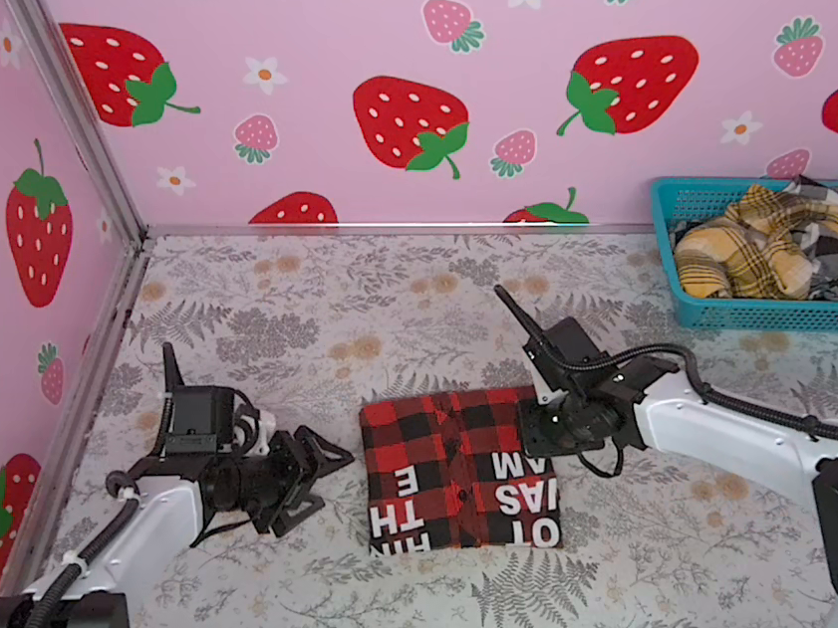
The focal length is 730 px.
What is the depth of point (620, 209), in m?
1.24
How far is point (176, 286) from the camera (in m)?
1.16
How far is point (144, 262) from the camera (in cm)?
120.9
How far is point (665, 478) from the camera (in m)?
0.95
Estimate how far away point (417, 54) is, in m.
1.02
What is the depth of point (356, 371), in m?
1.06
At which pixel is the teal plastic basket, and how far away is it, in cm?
(678, 199), 118.0 cm
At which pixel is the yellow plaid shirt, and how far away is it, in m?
(766, 247), 1.076 m
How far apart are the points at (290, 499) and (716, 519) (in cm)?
53.0
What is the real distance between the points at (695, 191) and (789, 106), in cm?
18.2
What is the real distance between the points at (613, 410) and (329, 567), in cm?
42.6
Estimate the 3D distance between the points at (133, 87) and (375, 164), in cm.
37.3
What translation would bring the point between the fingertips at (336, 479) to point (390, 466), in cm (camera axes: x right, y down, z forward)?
6.1, -0.5, 4.8
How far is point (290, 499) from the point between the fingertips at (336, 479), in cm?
9.7
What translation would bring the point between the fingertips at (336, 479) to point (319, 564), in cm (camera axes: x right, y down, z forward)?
-2.1, 10.5, 0.5
